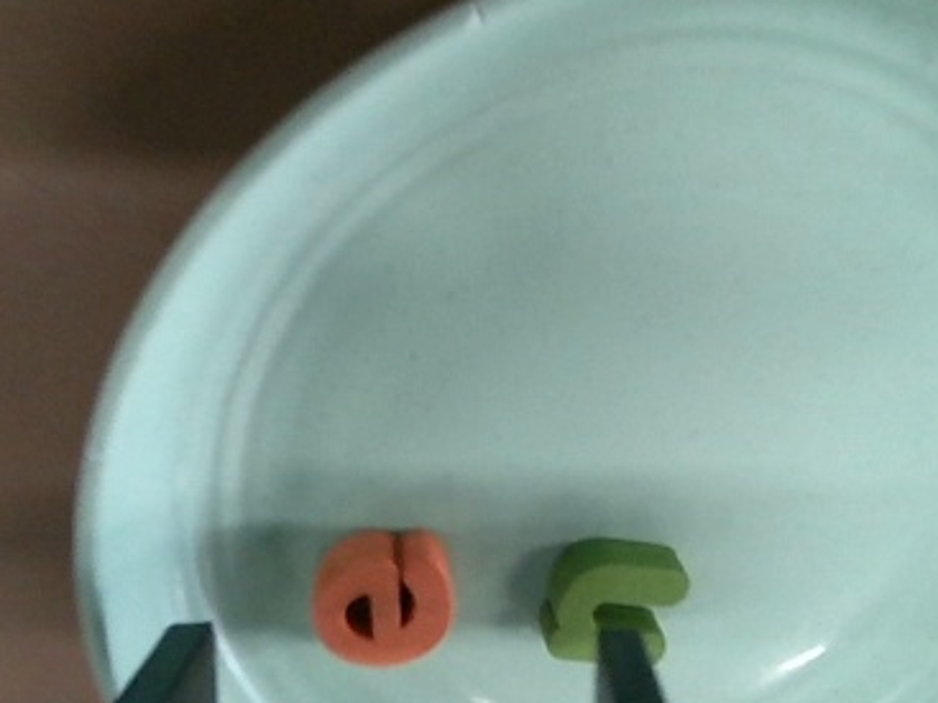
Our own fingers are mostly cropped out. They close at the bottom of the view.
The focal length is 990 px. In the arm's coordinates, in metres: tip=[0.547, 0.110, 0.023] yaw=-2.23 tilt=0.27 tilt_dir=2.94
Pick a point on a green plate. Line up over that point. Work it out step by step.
Green plate: pixel (806, 262)
Where the gripper would land: (407, 634)
Offset right in the image ~ 0.071 m
Offset up in the image ~ 0.062 m
Image right, in the arm's axes = (cos(yaw), sin(yaw)) = (cos(-2.23), sin(-2.23)) = (-0.612, -0.790)
Image up, in the arm's axes = (-sin(yaw), cos(yaw)) = (0.790, -0.612)
Move = offset right * image right + offset up * image up = 0.071 * (-0.612, -0.790) + 0.062 * (0.790, -0.612) = (0.006, -0.094) m
Goal = tip + move = (0.547, 0.110) + (0.006, -0.094) = (0.553, 0.016) m
Distance to move = sqrt(0.006**2 + (-0.094)**2) = 0.094 m
Lined up already (within 0.02 m)? 0.094 >= 0.02, so no
